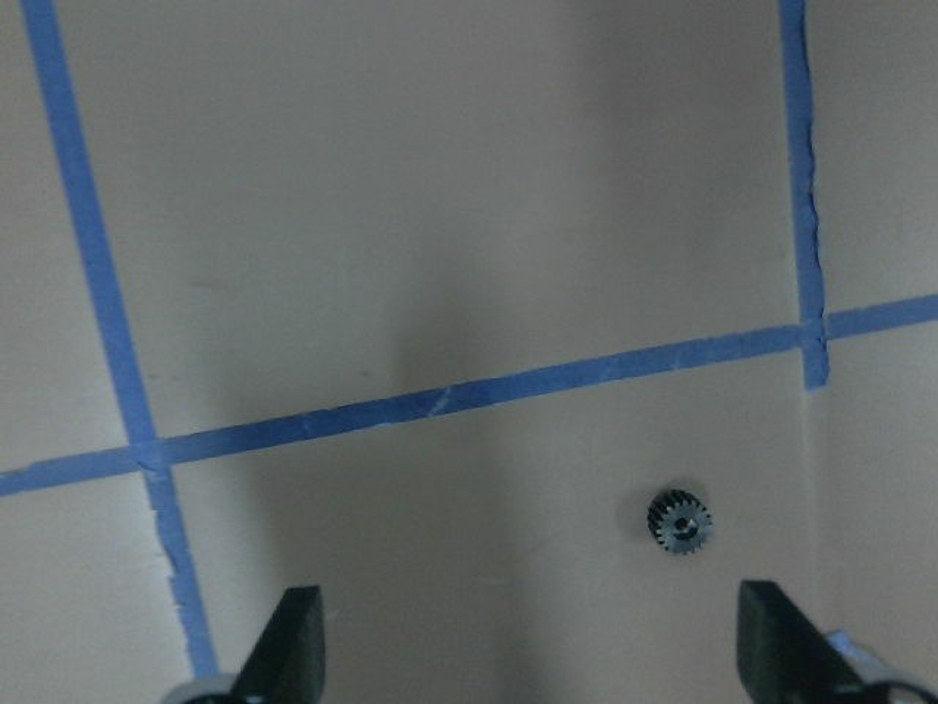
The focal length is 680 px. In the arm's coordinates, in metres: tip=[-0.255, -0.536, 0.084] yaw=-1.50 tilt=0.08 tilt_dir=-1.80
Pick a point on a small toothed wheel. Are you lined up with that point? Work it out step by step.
Small toothed wheel: at (679, 519)
Going straight down, the gripper lands at: (489, 477)
Offset right in the image: about 0.071 m
Offset up in the image: about -0.019 m
Image right, in the arm's axes = (cos(yaw), sin(yaw)) = (cos(-1.50), sin(-1.50)) = (0.071, -0.997)
Image up, in the arm's axes = (-sin(yaw), cos(yaw)) = (0.997, 0.071)
Move = offset right * image right + offset up * image up = 0.071 * (0.071, -0.997) + (-0.019) * (0.997, 0.071) = (-0.014, -0.072) m
New position = tip + move = (-0.255, -0.536) + (-0.014, -0.072) = (-0.269, -0.608) m
Length of the move = sqrt((-0.014)^2 + (-0.072)^2) = 0.073 m
Lined up (within 0.02 m)? 0.073 >= 0.02, so no
